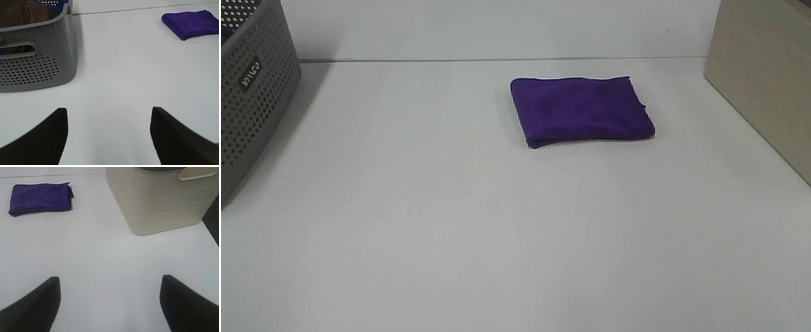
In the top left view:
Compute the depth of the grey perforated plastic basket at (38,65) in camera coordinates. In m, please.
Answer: 0.383 m
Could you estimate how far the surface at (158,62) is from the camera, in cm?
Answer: 51.0 cm
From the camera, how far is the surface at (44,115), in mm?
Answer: 400 mm
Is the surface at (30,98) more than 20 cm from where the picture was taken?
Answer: Yes
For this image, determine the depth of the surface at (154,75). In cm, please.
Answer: 47.5 cm
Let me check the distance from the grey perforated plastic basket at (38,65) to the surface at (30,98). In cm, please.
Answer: 10.1 cm
